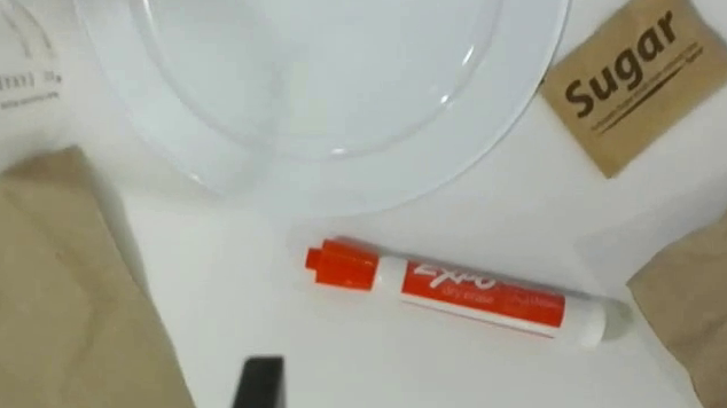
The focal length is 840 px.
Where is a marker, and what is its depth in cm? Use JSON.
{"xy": [556, 315], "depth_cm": 34.1}
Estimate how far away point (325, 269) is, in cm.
34.3
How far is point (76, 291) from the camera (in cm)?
36.0
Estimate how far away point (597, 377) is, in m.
0.358
